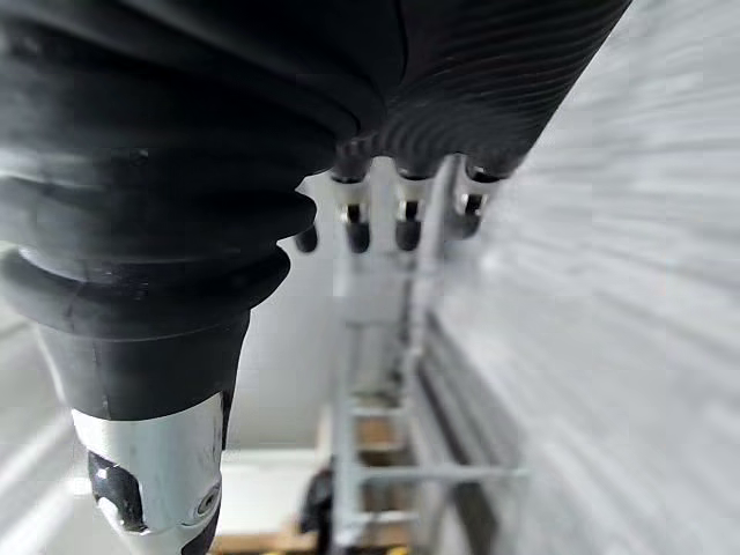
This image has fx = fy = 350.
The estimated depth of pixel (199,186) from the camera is 0.050 metres.
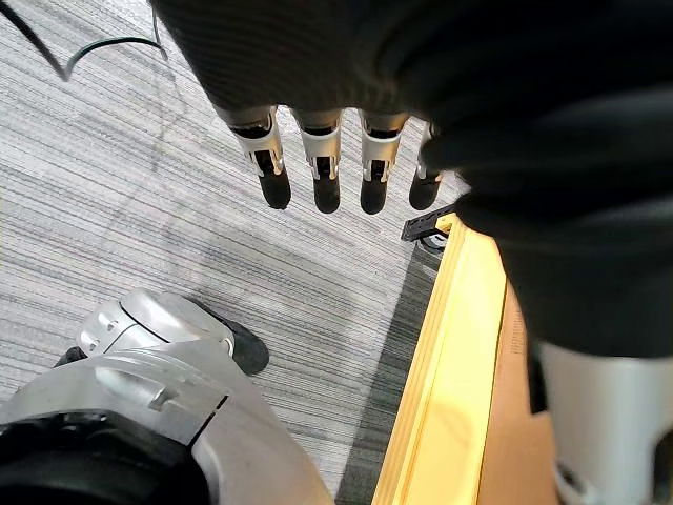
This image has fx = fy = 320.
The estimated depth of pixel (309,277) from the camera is 0.633 metres.
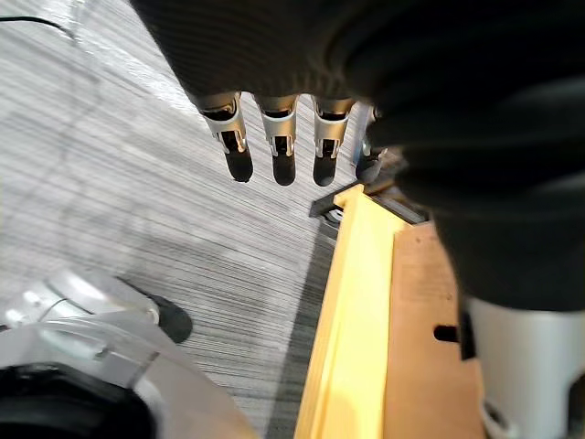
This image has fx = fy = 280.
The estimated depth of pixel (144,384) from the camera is 0.094 metres.
